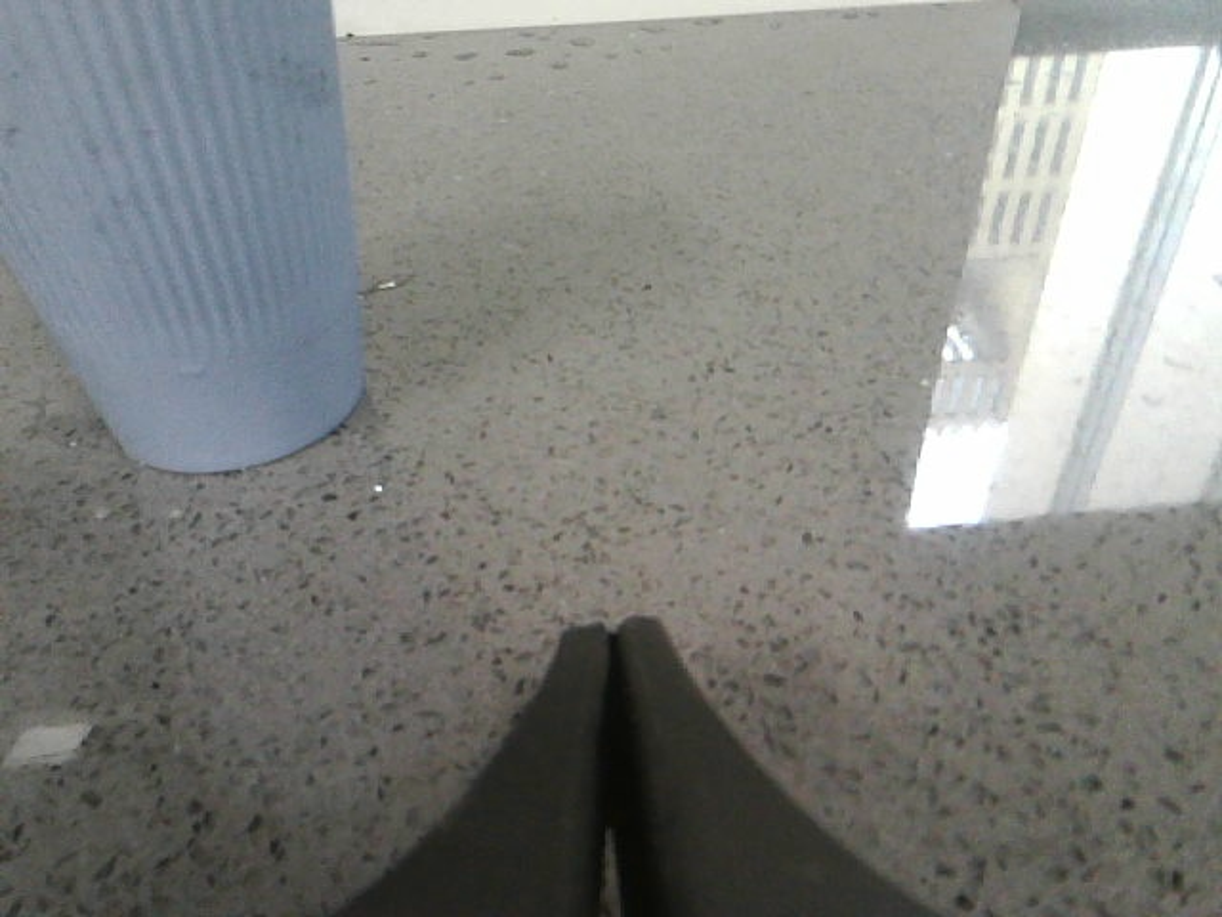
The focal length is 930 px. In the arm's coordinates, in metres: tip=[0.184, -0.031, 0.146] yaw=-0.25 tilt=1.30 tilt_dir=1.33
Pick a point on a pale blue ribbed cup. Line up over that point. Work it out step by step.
Pale blue ribbed cup: at (180, 237)
Spot straight below the gripper: (637, 835)
Error right in the image: about -0.073 m
Error up in the image: about 0.080 m
Image right, in the arm's axes = (cos(yaw), sin(yaw)) = (cos(-0.25), sin(-0.25)) = (0.969, -0.247)
Image up, in the arm's axes = (-sin(yaw), cos(yaw)) = (0.247, 0.969)
Move = error right * image right + error up * image up = -0.073 * (0.969, -0.247) + 0.080 * (0.247, 0.969) = (-0.051, 0.096) m
Target = tip + move = (0.184, -0.031) + (-0.051, 0.096) = (0.133, 0.065) m
Distance to move = sqrt((-0.051)^2 + 0.096^2) = 0.109 m
Lined up before moving (within 0.02 m)? 0.109 >= 0.02, so no
